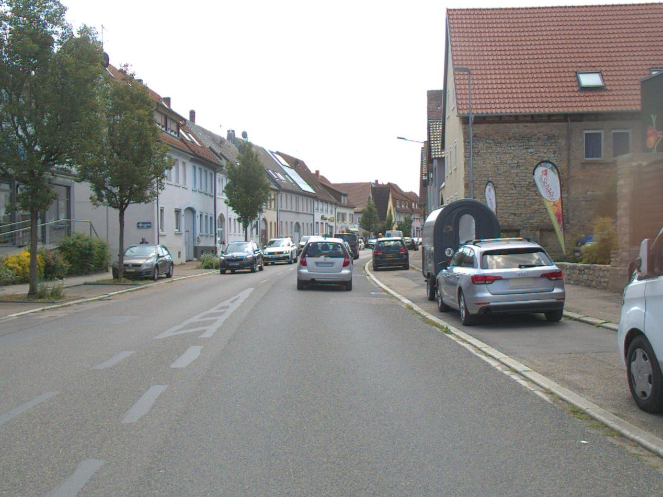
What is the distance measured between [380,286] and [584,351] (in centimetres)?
1477

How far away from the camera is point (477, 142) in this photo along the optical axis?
37491mm

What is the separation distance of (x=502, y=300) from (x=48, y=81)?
13725 millimetres

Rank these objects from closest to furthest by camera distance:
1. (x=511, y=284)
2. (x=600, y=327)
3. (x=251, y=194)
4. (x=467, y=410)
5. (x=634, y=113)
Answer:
(x=467, y=410) → (x=600, y=327) → (x=511, y=284) → (x=634, y=113) → (x=251, y=194)

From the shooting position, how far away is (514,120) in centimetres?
3739

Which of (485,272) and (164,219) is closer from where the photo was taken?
(485,272)

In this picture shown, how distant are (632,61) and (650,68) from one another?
0.92 meters

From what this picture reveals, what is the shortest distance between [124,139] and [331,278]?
10.1 meters

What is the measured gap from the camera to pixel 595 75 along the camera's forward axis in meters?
37.2

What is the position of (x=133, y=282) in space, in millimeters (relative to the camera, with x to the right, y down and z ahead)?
(-7481, 1230, 29130)

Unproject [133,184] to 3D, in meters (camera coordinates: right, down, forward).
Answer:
(-7.27, -2.26, 28.28)

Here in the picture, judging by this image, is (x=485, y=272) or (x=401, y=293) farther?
(x=401, y=293)

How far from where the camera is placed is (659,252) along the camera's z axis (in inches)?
271

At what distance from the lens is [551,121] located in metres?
37.3

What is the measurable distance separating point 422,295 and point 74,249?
1745 centimetres

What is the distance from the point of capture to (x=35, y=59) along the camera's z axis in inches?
868

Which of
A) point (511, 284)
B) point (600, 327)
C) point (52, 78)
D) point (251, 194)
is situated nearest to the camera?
point (600, 327)

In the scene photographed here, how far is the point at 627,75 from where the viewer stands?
125 ft

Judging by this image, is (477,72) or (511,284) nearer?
(511,284)

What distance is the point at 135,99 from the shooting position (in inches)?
1155

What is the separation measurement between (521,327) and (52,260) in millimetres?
21039

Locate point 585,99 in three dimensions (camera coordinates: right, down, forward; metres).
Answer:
(11.92, -6.65, 36.52)

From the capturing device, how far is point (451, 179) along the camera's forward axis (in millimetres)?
41673
